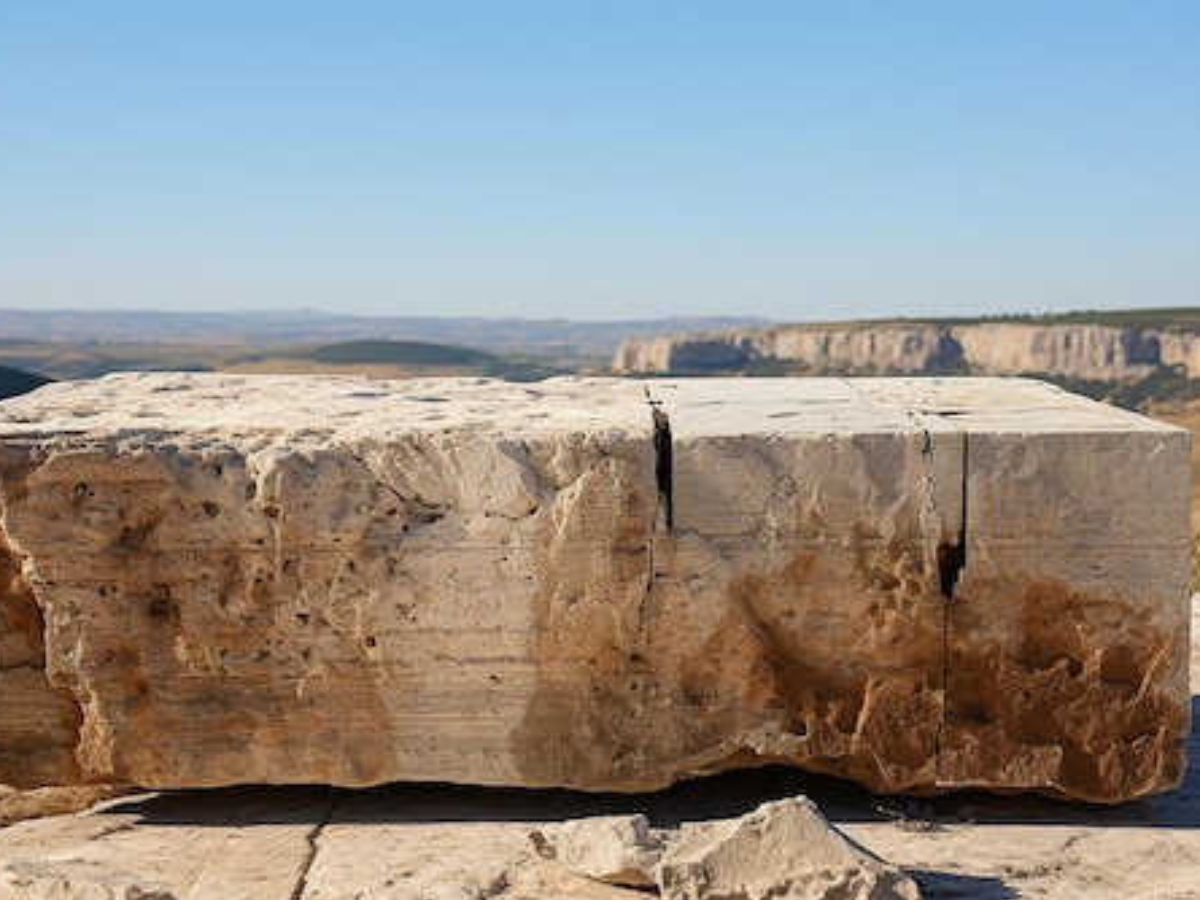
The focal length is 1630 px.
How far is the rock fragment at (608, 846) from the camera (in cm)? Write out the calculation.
Opposite edges: (530, 834), (665, 851)
Actual size ≈ 30.1 cm
Apparent size = sqrt((665 - 530)^2 + (851 - 834)^2) = 136 px
Distance = focal length * actual size / apparent size = 1630 * 30.1 / 136 = 360.8 cm
